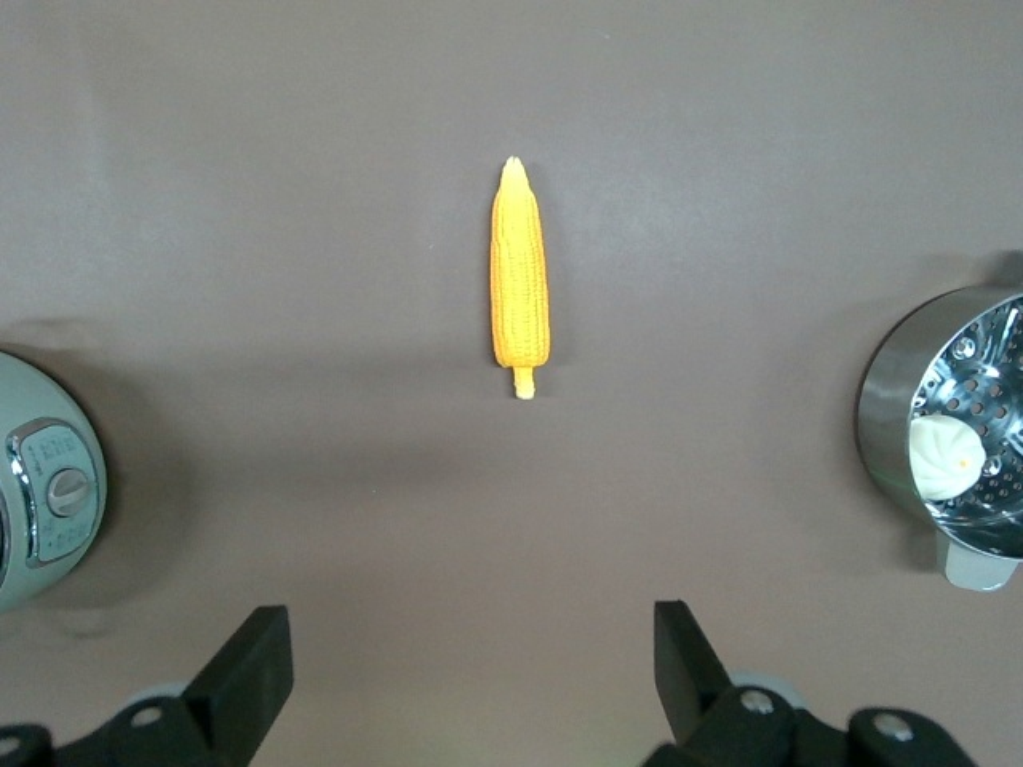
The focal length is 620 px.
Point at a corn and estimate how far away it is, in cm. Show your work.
Position in the image: (520, 315)
Edge pixels: (513, 157), (523, 398)
Apparent span = sqrt((523 - 513)^2 + (398 - 157)^2) = 241 px
True span ≈ 20.9 cm
Depth = focal length * true span / apparent span = 620 * 20.9 / 241 = 53.8 cm
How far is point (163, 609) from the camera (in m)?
0.627
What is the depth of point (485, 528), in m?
0.608
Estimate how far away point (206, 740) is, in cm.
11.2
